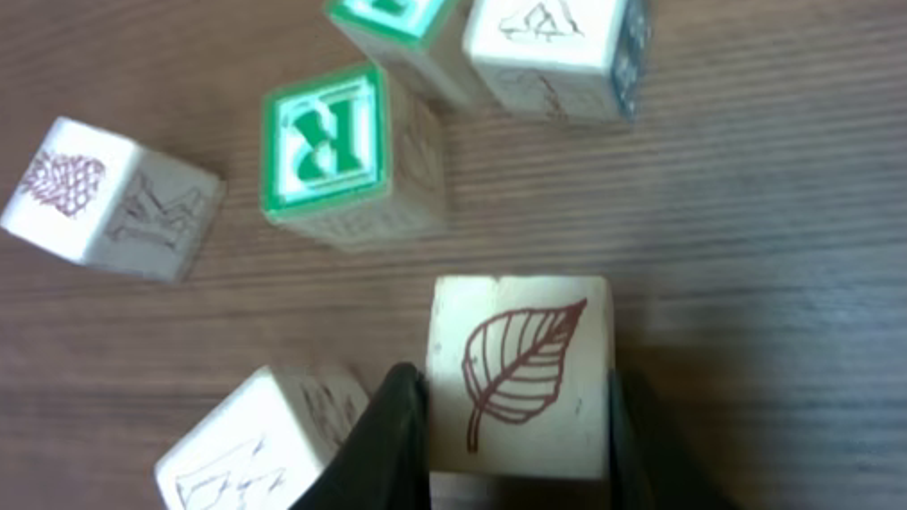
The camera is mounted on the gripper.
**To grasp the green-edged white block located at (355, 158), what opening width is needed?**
Roughly 3.8 cm.

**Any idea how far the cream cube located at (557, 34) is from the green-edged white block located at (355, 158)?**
Looks like 4.7 cm.

